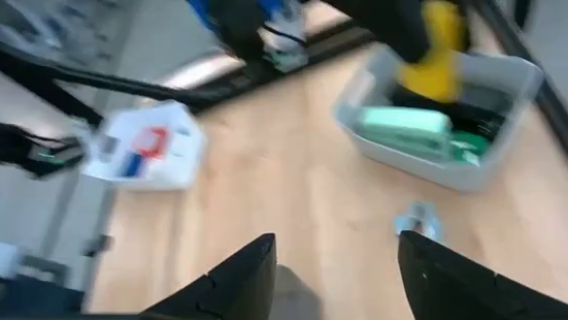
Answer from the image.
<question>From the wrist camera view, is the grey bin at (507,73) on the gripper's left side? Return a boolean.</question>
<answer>false</answer>
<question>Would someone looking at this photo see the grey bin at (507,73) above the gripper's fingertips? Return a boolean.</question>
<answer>true</answer>
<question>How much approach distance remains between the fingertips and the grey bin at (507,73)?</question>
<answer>286 mm</answer>
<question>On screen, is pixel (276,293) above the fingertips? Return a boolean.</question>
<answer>false</answer>
